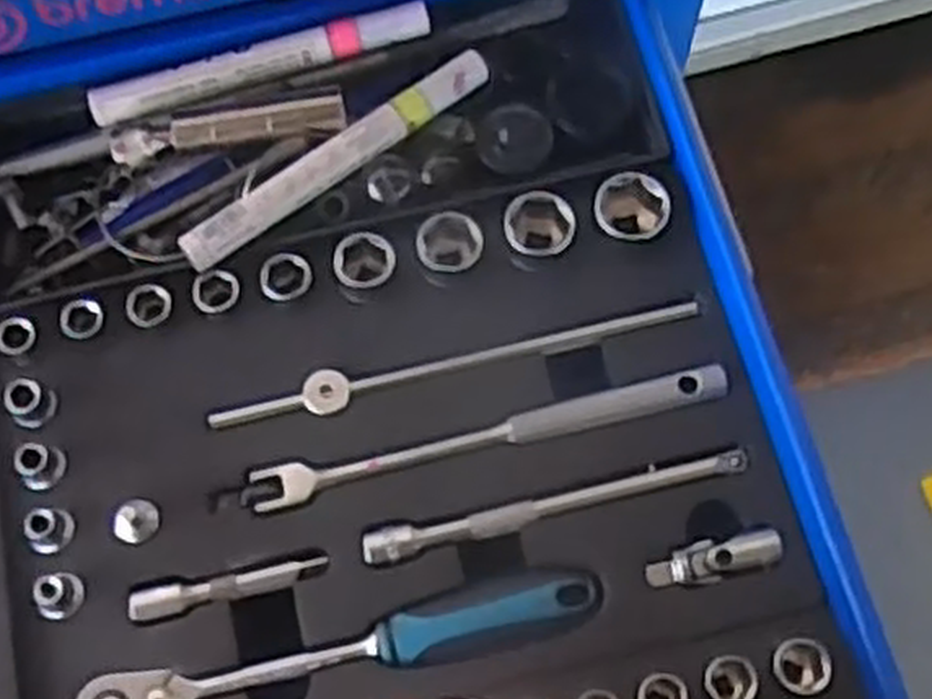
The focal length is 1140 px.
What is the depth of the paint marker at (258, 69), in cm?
46.7
